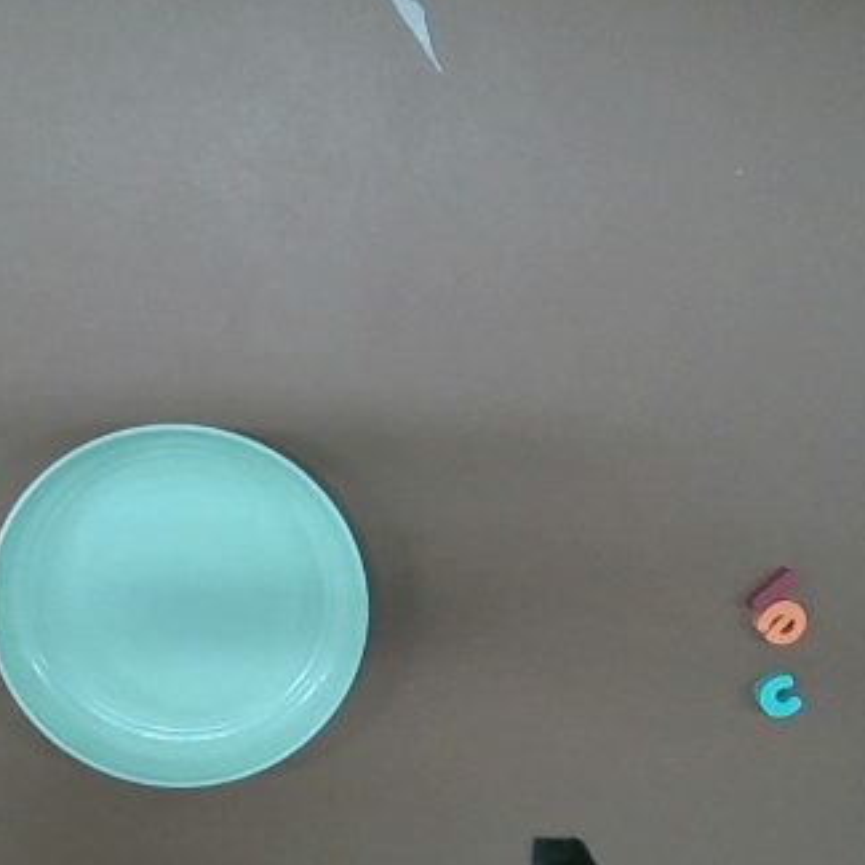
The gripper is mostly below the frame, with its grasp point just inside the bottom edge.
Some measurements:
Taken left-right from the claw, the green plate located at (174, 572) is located 5.4cm to the left.
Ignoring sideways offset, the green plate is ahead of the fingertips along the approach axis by 38.6cm.
